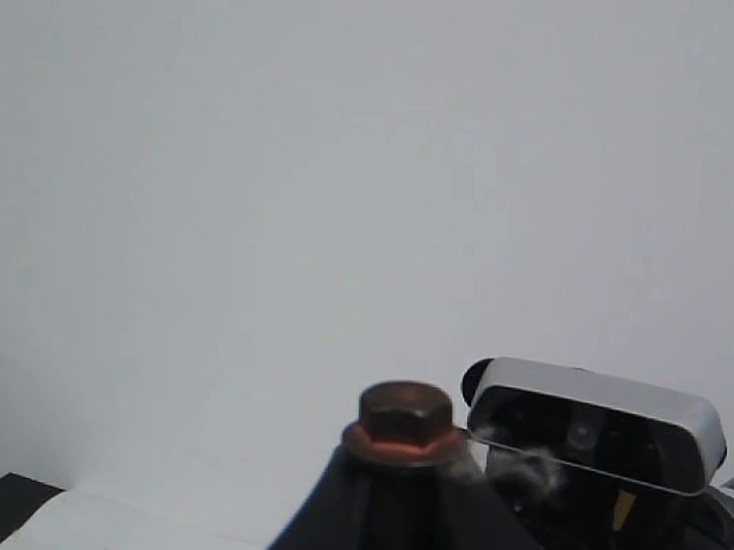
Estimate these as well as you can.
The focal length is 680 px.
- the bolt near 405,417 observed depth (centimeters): 10.2
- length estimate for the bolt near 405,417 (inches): 0.6
